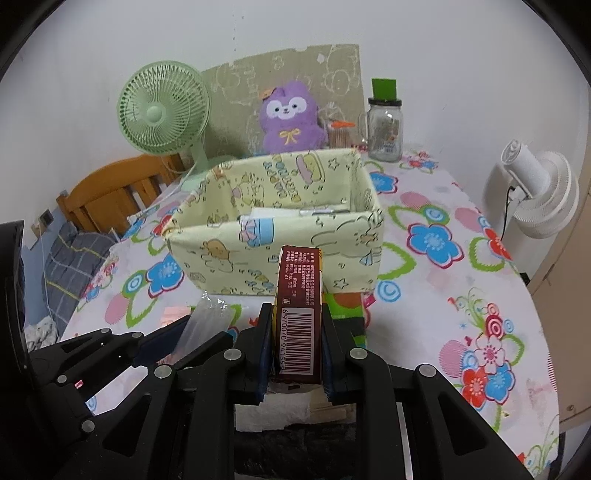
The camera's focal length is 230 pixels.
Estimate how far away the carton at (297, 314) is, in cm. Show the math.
True size ~ 2.1 cm
Edge pixels: (274, 314), (321, 315)
Apparent size = sqrt((321 - 274)**2 + (315 - 314)**2) = 47 px
Depth = focal length * true size / apparent size = 230 * 2.1 / 47 = 10.3 cm
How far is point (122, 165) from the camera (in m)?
0.595
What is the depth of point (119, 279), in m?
0.304
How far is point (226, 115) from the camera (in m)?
0.521
